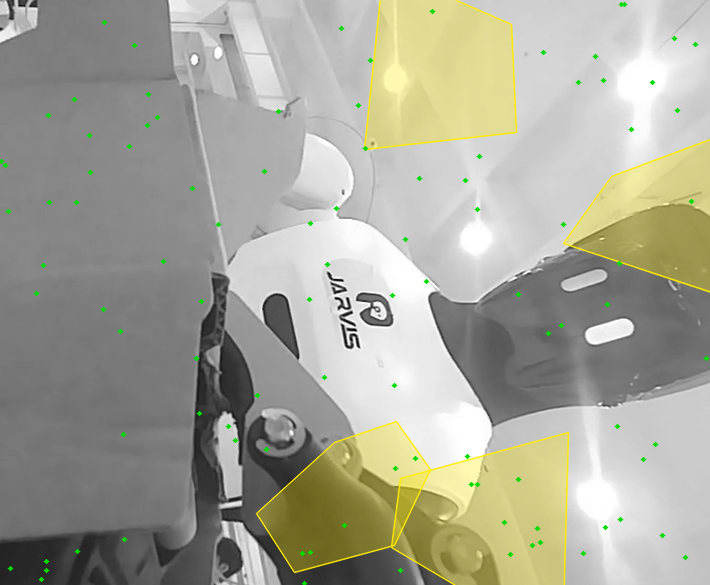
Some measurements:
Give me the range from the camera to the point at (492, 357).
Roughly 0.55 m from the viewpoint.
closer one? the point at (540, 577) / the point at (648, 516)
the point at (648, 516)
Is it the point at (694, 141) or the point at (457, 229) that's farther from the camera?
That's the point at (457, 229).
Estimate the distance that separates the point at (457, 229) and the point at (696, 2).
2.24 m
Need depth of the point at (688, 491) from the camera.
Depth: 3.71 m.
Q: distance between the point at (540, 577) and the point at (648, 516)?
They're about 1.11 m apart.
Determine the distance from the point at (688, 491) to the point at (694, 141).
It's about 2.25 m.
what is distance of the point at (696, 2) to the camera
Roughly 3.61 m from the viewpoint.
